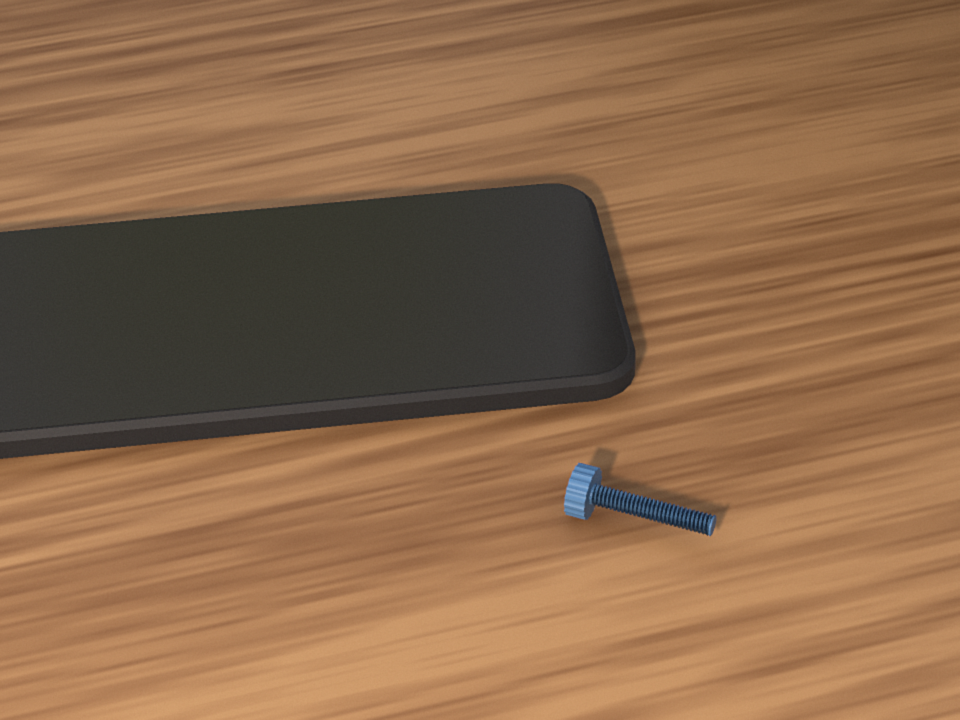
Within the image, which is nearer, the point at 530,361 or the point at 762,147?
the point at 530,361

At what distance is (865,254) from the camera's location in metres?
0.628

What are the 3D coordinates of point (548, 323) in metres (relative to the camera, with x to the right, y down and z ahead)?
(0.016, -0.009, 0.596)

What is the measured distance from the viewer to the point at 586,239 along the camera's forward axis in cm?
62.0

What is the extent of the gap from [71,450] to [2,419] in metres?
0.017

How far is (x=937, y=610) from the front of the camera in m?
0.536

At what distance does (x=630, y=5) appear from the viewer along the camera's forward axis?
2.343 ft

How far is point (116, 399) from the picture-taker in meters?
0.577

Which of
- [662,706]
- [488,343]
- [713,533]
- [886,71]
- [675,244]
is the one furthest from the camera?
[886,71]

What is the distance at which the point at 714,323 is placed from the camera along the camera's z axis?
1.995 ft

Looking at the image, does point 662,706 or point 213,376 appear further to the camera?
point 213,376

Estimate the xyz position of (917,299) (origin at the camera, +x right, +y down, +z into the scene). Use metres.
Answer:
(0.107, -0.015, 0.614)

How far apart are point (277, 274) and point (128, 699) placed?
132 millimetres

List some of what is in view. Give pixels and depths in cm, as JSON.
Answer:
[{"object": "bolt", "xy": [594, 494], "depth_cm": 55.3}]

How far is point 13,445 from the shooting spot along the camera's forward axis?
1.870 ft

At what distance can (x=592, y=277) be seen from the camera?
1.997 feet

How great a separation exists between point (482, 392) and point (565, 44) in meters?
0.155
